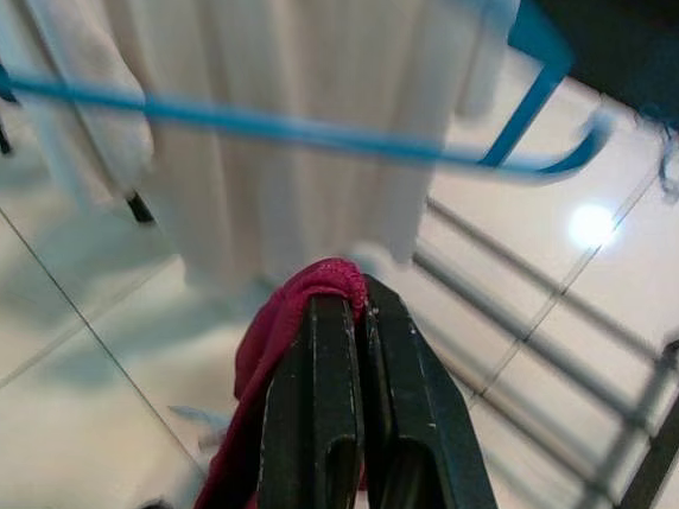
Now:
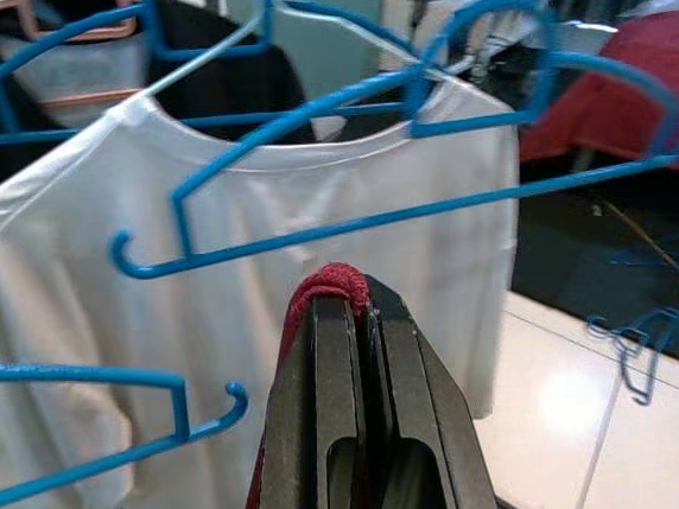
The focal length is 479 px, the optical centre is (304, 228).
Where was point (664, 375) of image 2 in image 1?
out of view
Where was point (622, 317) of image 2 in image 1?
out of view
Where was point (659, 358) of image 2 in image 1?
out of view
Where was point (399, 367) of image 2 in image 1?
on the gripper
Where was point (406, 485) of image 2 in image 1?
on the gripper
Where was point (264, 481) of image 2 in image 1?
on the gripper
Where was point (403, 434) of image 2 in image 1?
on the gripper
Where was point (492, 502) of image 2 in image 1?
on the gripper
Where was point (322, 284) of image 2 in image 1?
on the gripper
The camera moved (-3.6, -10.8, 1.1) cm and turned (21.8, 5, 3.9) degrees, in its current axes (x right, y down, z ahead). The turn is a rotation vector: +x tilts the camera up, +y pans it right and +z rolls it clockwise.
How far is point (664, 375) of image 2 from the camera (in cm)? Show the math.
Same point in image 1: out of view, so can't triangulate
Depth ≈ 100.5 cm
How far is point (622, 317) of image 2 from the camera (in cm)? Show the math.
Same point in image 1: out of view, so can't triangulate
Depth ≈ 111.8 cm
